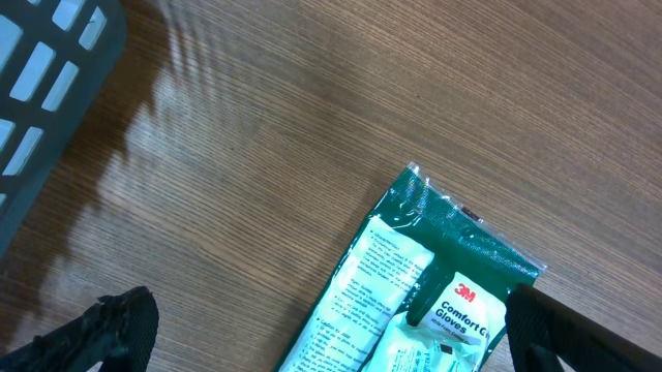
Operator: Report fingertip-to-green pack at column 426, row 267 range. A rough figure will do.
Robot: 156 mm.
